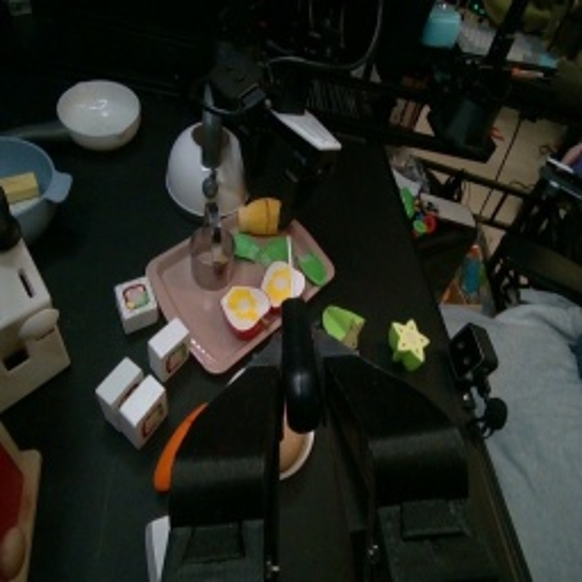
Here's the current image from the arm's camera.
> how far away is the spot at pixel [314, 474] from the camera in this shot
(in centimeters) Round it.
~35 centimeters
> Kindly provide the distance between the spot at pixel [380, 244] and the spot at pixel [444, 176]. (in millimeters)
~632 millimeters
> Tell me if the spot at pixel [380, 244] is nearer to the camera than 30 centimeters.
nope
